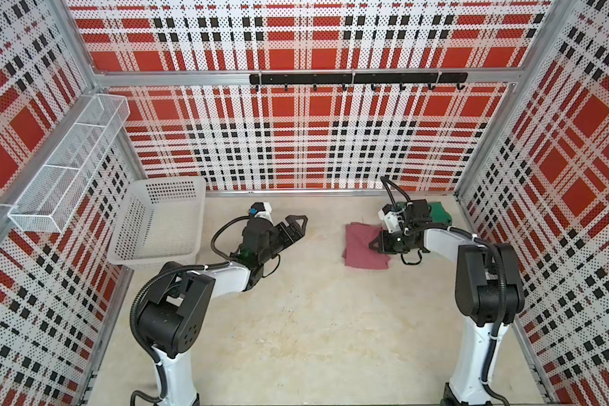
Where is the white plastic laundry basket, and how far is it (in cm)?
(160, 220), 115.9 cm
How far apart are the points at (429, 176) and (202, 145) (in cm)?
83.1
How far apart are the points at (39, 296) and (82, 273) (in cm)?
15.5
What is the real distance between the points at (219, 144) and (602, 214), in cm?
104.2
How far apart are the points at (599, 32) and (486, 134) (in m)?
0.38
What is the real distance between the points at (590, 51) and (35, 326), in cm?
137.6
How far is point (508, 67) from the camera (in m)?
0.91
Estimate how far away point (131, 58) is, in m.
0.89
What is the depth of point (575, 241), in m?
0.77
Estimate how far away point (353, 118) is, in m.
1.05
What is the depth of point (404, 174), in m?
1.23
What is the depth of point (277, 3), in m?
0.79
